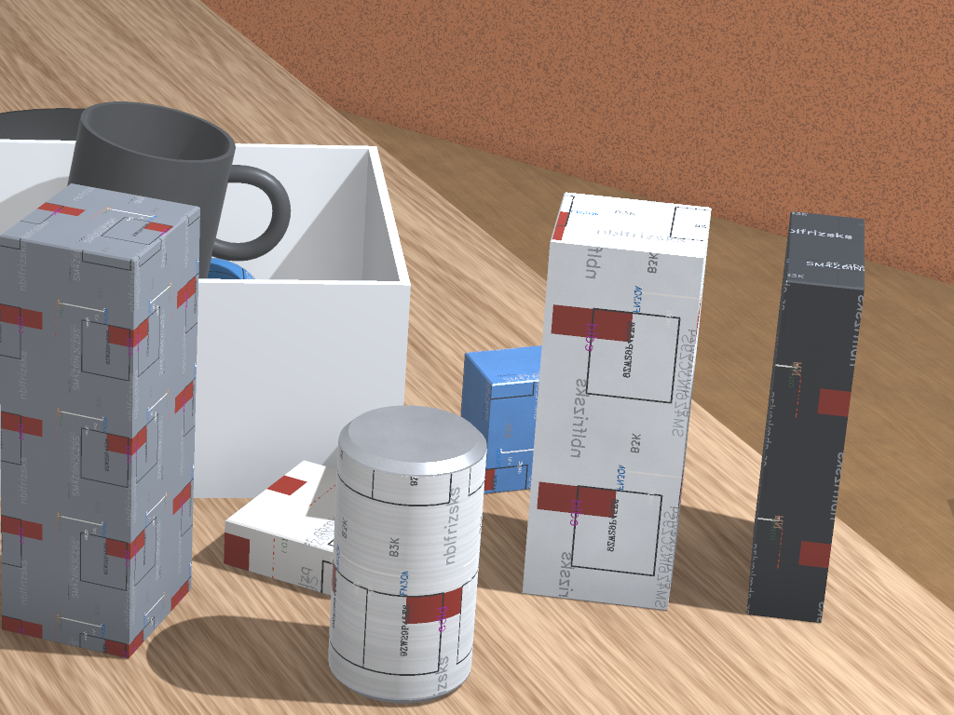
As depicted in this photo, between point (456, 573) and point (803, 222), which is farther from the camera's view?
point (803, 222)

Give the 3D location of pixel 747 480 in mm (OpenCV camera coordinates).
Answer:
(144, 66, 1513)

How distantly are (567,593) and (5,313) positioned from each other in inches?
12.33

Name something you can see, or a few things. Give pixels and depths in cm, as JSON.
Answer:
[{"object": "can", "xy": [406, 552], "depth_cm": 124.8}]

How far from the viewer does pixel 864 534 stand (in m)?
3.306

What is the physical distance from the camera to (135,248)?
4.054 ft

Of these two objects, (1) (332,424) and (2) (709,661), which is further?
(1) (332,424)

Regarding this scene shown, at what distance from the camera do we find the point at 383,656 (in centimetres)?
127.1

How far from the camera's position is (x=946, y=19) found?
3902 mm

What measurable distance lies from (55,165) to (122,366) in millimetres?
359

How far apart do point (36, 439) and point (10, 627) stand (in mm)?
101

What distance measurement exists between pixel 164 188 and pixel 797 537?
0.380 metres

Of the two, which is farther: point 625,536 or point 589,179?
point 589,179

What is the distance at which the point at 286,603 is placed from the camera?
136.1cm

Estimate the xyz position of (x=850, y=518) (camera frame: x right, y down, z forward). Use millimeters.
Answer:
(440, 189, 3343)

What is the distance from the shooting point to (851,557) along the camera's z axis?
1.441 m

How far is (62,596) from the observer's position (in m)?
1.303

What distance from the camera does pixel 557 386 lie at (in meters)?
1.337
